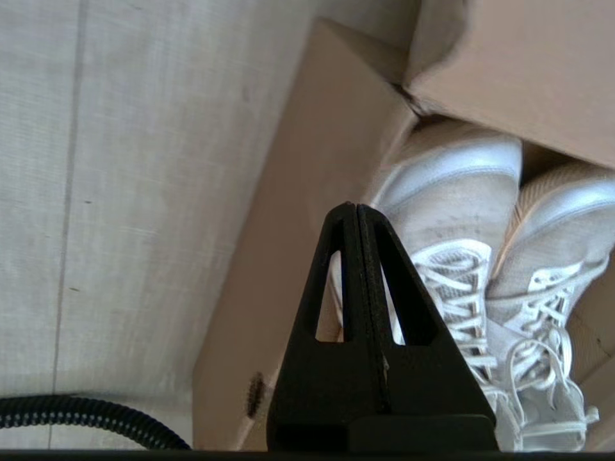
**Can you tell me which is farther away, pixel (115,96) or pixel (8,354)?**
pixel (8,354)

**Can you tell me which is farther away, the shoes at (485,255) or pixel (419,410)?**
the shoes at (485,255)

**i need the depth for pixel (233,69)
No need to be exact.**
24 cm

